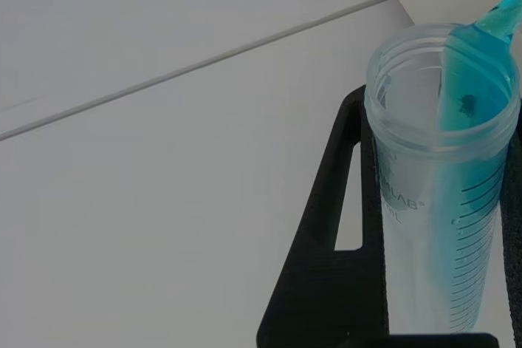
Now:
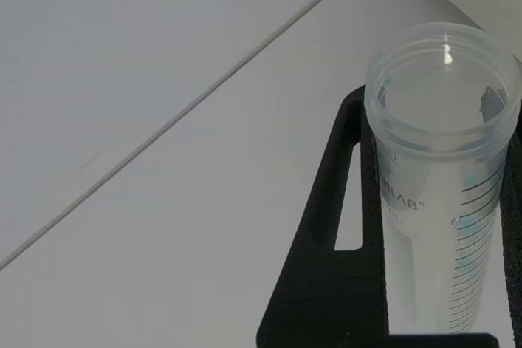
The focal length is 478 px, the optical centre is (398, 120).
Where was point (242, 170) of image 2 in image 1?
[181, 166]
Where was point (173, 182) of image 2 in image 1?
[103, 156]
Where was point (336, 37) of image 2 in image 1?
[322, 64]
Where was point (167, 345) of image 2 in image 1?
[24, 334]
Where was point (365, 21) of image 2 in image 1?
[355, 57]
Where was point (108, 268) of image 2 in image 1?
out of view
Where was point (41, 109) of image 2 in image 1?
out of view
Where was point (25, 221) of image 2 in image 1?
out of view
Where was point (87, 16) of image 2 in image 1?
out of view
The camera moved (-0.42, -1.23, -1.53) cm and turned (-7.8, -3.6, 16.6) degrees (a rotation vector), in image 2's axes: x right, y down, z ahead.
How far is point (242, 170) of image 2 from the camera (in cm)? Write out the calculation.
Same point in image 1: (181, 166)
Lens distortion: small
Corrected for the turn = (181, 166) rotated by (7.8, 3.6, -16.6) degrees = (230, 155)
Shift in y = 155 − 170 = -15 px
Pixels from centre = 155 − 120 = 35 px
Depth = (focal length × move down − pixels from centre × move ahead) / shift = (478 × (-1.23) − 35 × (-1.53)) / (-15) = (-587.94 − (-53.55)) / (-15) = -534.39 / (-15) = 35.6 cm
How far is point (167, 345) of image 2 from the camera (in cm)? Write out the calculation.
Same point in image 1: (24, 334)
Lens distortion: small
Corrected for the turn = (24, 334) rotated by (7.8, 3.6, -16.6) degrees = (149, 336)
Shift in x = 149 − 167 = -18 px
Pixels from centre = 149 − 398 = -249 px
Depth = (focal length × move right − pixels from centre × move ahead) / shift = (478 × (-0.42) − (-249) × (-1.53)) / (-18) = (-200.76 − 380.97) / (-18) = -581.73 / (-18) = 32.3 cm
